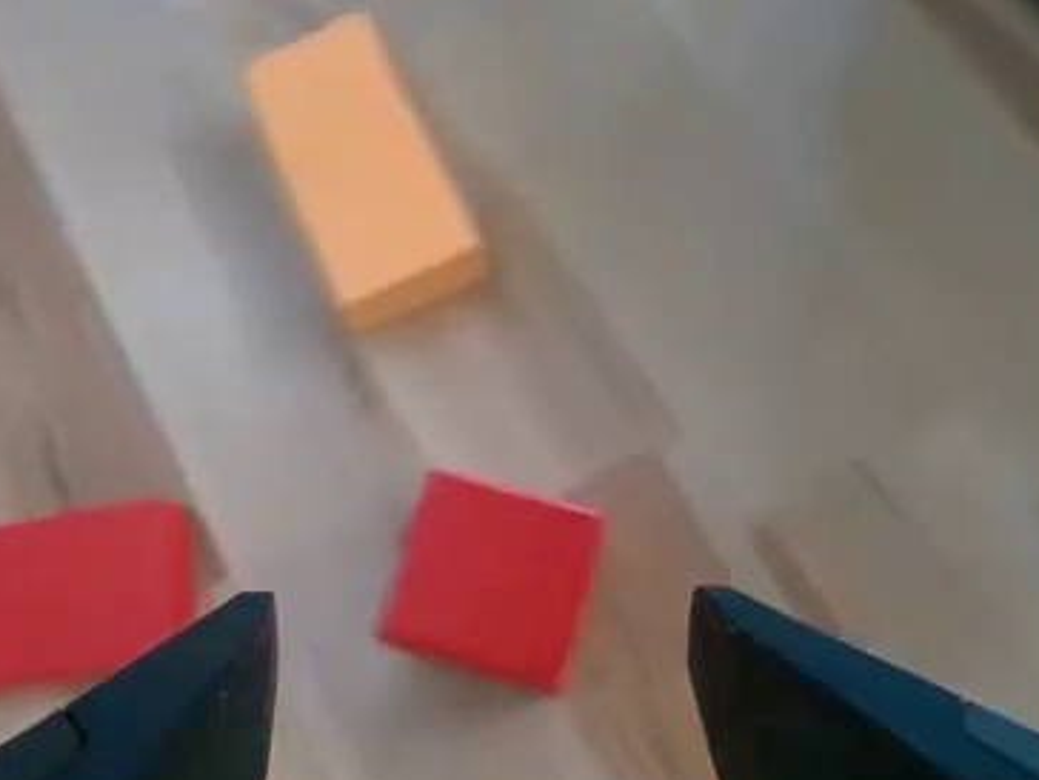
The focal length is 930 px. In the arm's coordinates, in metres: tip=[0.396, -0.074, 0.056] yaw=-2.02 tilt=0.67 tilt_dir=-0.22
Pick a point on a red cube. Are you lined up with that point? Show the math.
Red cube: pixel (495, 578)
Going straight down, the gripper lands at: (517, 655)
Error right in the image ≈ -0.003 m
Error up in the image ≈ 0.012 m
Image right, in the arm's axes = (cos(yaw), sin(yaw)) = (cos(-2.02), sin(-2.02)) = (-0.434, -0.901)
Image up, in the arm's axes = (-sin(yaw), cos(yaw)) = (0.901, -0.434)
Move = error right × image right + error up × image up = -0.003 × (-0.434, -0.901) + 0.012 × (0.901, -0.434) = (0.012, -0.003) m
Goal = tip + move = (0.396, -0.074) + (0.012, -0.003) = (0.408, -0.077) m
Distance to move = √(0.012² + (-0.003)²) = 0.012 m
Lined up (within 0.02 m)? 0.012 < 0.02, so yes
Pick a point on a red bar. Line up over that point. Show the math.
Red bar: pixel (29, 601)
Going straight down, the gripper lands at: (517, 655)
Error right in the image ≈ -0.091 m
Error up in the image ≈ 0.012 m
Image right, in the arm's axes = (cos(yaw), sin(yaw)) = (cos(-2.02), sin(-2.02)) = (-0.434, -0.901)
Image up, in the arm's axes = (-sin(yaw), cos(yaw)) = (0.901, -0.434)
Move = error right × image right + error up × image up = -0.091 × (-0.434, -0.901) + 0.012 × (0.901, -0.434) = (0.050, 0.077) m
Goal = tip + move = (0.396, -0.074) + (0.050, 0.077) = (0.446, 0.003) m
Distance to move = √(0.050² + 0.077²) = 0.092 m
Lined up before moving (within 0.02 m)? 0.092 ≥ 0.02, so no
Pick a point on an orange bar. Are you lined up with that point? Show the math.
Orange bar: pixel (363, 167)
Going straight down, the gripper lands at: (517, 655)
Error right in the image ≈ -0.028 m
Error up in the image ≈ 0.097 m
Image right, in the arm's axes = (cos(yaw), sin(yaw)) = (cos(-2.02), sin(-2.02)) = (-0.434, -0.901)
Image up, in the arm's axes = (-sin(yaw), cos(yaw)) = (0.901, -0.434)
Move = error right × image right + error up × image up = -0.028 × (-0.434, -0.901) + 0.097 × (0.901, -0.434) = (0.100, -0.017) m
Goal = tip + move = (0.396, -0.074) + (0.100, -0.017) = (0.496, -0.091) m
Distance to move = √(0.100² + (-0.017)²) = 0.101 m
Lined up (within 0.02 m)? 0.101 ≥ 0.02, so no
